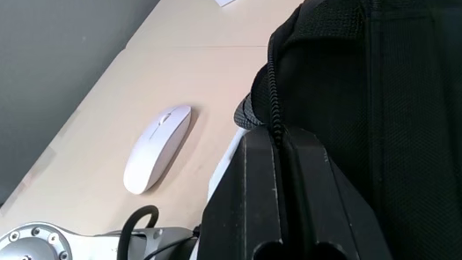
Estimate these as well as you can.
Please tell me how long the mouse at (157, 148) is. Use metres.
about 0.109 m
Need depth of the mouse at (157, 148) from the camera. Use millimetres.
about 365 mm
